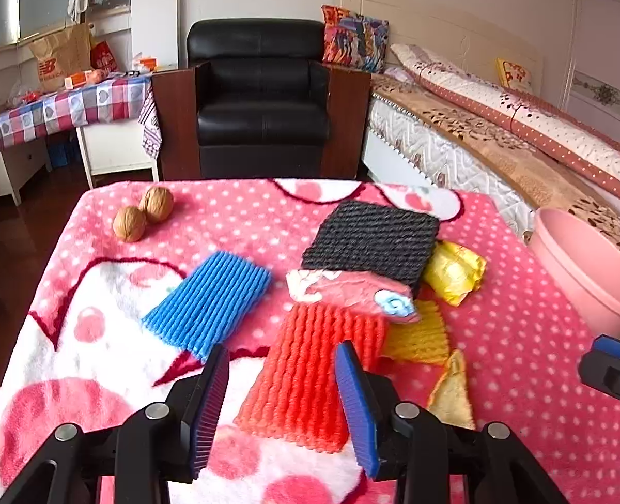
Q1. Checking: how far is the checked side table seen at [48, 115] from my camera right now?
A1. 962mm

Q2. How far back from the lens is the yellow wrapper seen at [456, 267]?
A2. 243mm

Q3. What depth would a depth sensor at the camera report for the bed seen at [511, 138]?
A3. 773mm

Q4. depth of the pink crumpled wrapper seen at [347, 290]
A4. 200mm

